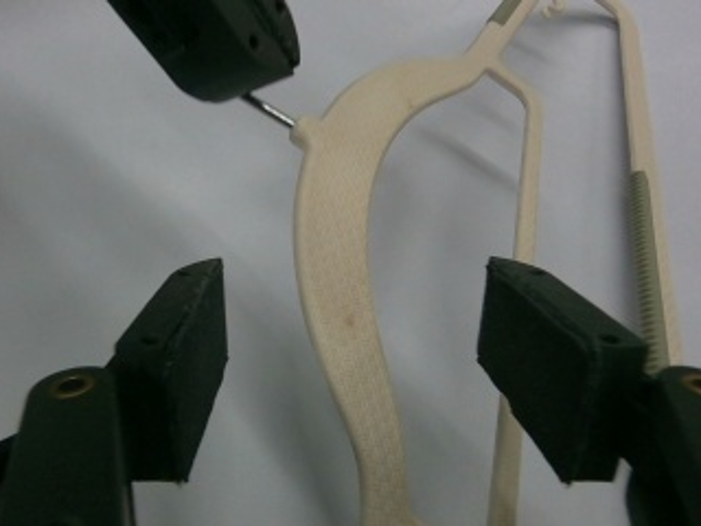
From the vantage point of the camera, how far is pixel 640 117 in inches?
8.59

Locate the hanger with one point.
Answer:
[338, 329]

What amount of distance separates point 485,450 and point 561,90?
171 millimetres

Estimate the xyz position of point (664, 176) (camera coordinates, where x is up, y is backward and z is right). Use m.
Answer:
(0.035, -0.199, 0.125)

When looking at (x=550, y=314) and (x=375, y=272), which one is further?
(x=375, y=272)

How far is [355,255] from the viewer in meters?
0.105

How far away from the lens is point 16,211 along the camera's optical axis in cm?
16.5

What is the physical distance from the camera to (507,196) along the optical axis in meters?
0.186

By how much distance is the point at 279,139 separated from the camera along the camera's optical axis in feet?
0.644

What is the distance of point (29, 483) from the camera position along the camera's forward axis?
4.5 cm

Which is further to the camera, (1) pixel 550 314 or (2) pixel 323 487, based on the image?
(2) pixel 323 487

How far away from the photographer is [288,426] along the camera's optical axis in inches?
5.19

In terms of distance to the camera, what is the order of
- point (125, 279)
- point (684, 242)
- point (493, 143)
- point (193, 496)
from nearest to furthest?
point (193, 496) < point (125, 279) < point (684, 242) < point (493, 143)

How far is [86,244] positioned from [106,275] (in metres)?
0.016

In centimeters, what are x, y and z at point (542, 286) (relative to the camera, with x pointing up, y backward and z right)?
(-0.4, -8.9, 3.4)

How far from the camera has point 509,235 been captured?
6.94 inches

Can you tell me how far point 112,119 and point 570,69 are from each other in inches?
8.42

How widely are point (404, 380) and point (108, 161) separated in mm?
142
